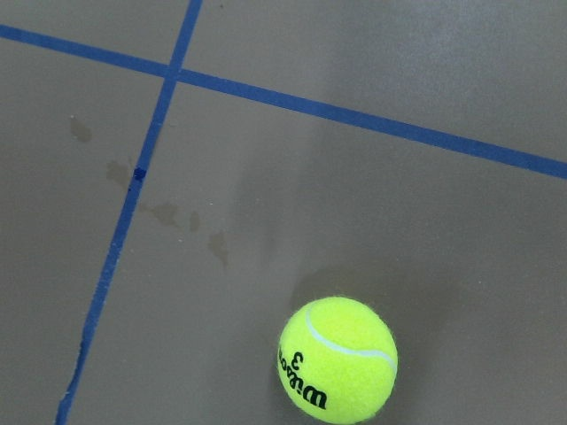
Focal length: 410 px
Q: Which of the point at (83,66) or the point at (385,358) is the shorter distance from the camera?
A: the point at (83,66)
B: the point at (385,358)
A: B
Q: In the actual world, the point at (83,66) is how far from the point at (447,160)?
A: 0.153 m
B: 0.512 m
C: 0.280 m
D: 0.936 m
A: C
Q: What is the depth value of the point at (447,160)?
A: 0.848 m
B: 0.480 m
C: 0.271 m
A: C
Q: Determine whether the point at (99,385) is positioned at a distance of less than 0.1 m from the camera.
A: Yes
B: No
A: B
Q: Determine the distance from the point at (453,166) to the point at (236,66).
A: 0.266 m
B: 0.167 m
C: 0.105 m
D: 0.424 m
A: B
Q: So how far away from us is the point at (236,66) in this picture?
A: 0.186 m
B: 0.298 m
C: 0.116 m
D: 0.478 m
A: B
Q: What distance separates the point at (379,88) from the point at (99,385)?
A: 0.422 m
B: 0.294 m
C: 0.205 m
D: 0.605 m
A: B
